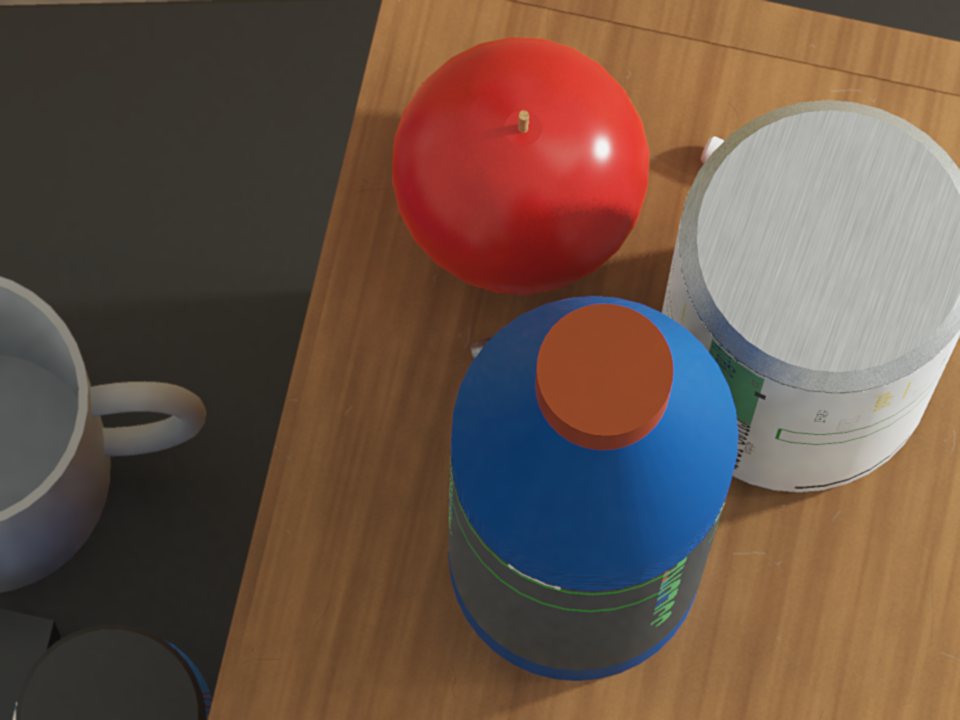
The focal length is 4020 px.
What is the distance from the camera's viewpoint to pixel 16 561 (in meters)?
1.372

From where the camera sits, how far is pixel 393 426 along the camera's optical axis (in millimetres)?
1068

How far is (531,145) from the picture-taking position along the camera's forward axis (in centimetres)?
102.4

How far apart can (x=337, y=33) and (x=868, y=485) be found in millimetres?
454

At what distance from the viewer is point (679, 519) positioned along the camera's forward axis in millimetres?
921

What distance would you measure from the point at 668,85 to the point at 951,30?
1.296ft

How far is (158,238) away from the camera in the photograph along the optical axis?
1443mm

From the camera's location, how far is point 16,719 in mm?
1285

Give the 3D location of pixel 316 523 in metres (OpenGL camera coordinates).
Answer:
(-0.043, -0.043, -1.061)

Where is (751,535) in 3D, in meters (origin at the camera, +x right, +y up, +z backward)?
(0.072, -0.046, -1.062)

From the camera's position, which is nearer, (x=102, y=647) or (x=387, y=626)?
(x=387, y=626)

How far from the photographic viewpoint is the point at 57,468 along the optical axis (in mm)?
1320

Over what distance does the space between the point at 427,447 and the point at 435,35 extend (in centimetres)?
11.6

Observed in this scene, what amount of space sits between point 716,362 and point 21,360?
49.7 centimetres

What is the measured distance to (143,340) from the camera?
143.3cm

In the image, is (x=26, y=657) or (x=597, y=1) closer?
(x=597, y=1)

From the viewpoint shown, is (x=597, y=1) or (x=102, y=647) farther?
(x=102, y=647)
